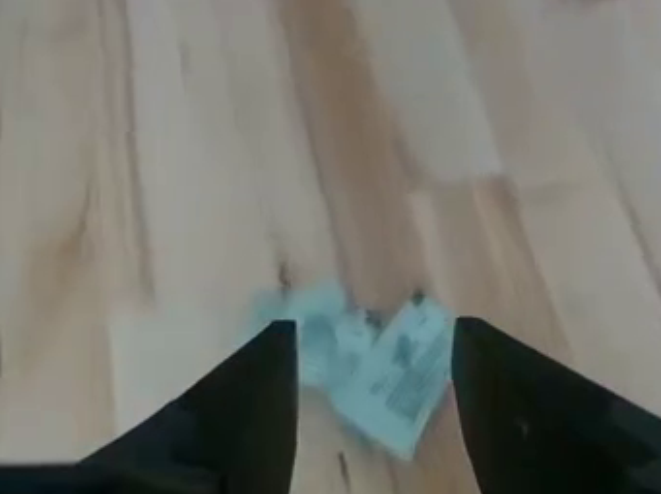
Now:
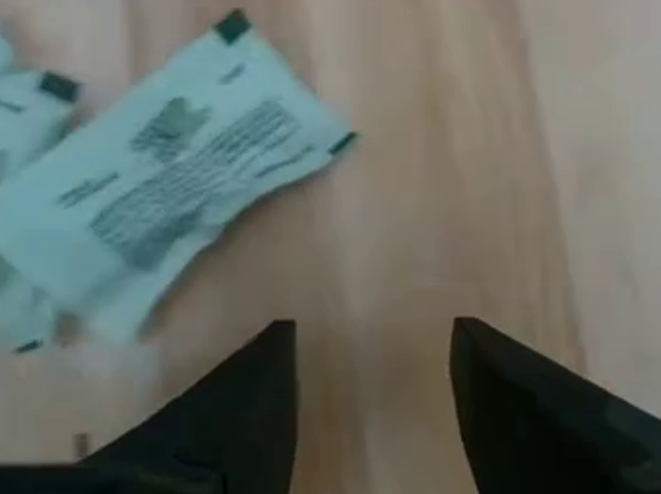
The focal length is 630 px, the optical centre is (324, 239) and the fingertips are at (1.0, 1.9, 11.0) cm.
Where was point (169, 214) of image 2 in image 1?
[416, 394]
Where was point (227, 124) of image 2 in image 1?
[428, 347]
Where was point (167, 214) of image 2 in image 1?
[415, 394]
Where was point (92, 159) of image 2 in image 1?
[377, 370]
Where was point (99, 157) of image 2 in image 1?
[379, 369]
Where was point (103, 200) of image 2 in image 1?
[387, 390]
